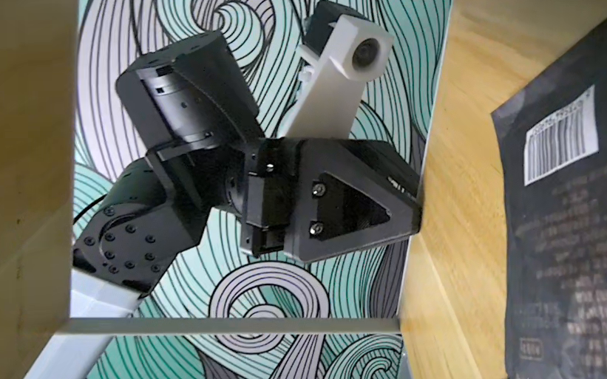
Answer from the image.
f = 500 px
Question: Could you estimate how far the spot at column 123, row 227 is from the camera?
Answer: 41.1 cm or so.

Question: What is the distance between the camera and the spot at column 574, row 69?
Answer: 12.2 cm.

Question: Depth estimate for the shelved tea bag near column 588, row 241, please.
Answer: Looks like 11.1 cm.

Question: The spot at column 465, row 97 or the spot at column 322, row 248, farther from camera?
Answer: The farther one is the spot at column 322, row 248.

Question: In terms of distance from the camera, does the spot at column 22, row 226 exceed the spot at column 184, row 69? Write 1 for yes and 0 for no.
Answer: 0

